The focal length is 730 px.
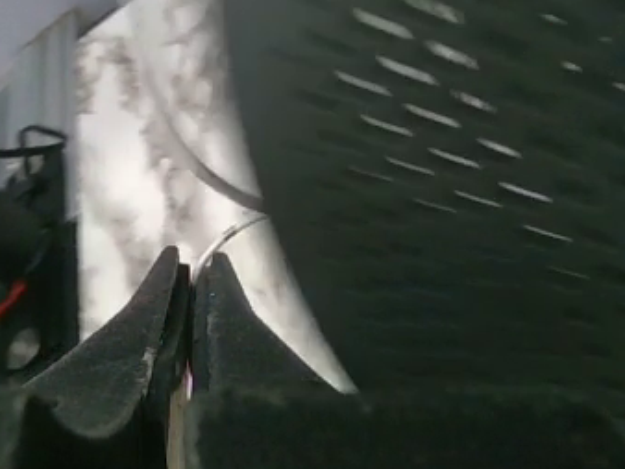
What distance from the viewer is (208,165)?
50.1cm

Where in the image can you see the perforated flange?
(524,4)

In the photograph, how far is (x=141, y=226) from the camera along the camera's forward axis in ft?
1.684

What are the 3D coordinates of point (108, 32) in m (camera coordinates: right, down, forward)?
(-0.195, -0.193, 0.665)

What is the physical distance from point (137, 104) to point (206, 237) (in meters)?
0.173

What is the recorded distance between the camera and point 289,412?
3.4 cm

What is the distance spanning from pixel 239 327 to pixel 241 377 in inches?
0.68

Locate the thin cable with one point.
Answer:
[230,235]

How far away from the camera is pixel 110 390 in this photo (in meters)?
0.080

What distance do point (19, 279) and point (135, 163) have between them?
129 mm

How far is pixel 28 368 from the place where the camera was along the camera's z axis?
0.509 metres

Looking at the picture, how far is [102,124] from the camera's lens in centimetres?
60.0

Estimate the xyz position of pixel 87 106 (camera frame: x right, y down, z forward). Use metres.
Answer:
(-0.201, -0.115, 0.626)

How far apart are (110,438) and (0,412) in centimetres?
1.1

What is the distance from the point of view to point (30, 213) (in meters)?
0.557

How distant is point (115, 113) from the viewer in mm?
596
